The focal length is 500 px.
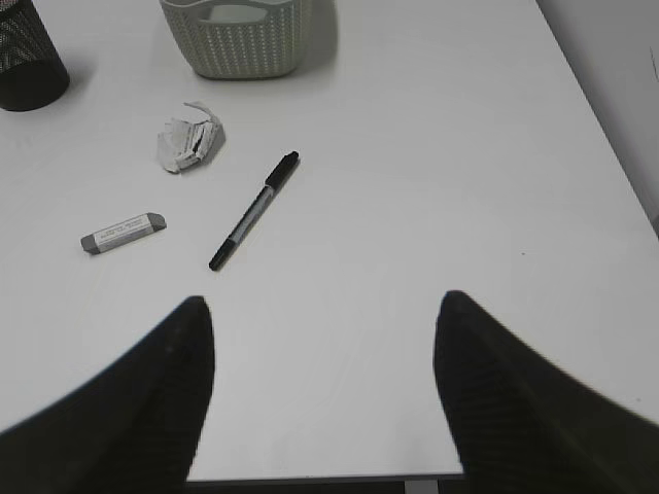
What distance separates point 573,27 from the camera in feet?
1.882

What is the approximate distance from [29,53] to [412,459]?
0.495 metres

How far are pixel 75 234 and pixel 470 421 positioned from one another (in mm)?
403

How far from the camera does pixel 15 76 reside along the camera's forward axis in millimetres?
494

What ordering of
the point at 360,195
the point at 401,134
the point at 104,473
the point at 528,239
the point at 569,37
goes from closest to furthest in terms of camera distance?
the point at 104,473
the point at 528,239
the point at 360,195
the point at 401,134
the point at 569,37

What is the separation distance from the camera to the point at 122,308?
0.379 m

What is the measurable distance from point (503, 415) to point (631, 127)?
0.482 m

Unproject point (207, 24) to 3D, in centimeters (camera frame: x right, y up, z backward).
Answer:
(-11.7, 19.2, -47.9)

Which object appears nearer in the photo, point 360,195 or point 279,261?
point 279,261

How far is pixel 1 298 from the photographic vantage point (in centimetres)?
38.7

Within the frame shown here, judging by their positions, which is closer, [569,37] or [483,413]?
[483,413]

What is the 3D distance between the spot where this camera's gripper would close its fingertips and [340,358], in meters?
0.238

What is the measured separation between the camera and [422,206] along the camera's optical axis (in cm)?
43.1

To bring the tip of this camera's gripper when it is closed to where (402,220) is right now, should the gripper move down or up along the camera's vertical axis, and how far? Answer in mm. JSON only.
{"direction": "up", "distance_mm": 32}

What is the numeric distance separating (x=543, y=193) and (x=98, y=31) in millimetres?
527

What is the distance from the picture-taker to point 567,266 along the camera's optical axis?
1.283 ft

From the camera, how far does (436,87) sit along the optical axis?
0.526m

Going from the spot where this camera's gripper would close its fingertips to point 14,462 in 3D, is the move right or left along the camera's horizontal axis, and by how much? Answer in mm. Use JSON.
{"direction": "left", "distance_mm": 37}

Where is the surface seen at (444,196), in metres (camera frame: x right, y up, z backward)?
(0.097, 0.028, -0.437)

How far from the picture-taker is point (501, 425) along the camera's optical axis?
0.084 metres

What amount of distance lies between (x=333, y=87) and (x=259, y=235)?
0.659 feet

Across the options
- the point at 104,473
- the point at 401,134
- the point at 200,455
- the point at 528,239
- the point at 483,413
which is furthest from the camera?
the point at 401,134

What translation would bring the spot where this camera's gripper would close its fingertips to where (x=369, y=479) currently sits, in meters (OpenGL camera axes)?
(0.024, -0.126, -0.187)

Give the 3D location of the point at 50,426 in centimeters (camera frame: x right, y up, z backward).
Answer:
(-3.9, -2.7, -7.0)

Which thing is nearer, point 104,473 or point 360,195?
point 104,473

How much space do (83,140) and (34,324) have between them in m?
0.196

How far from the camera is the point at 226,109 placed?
0.514 m
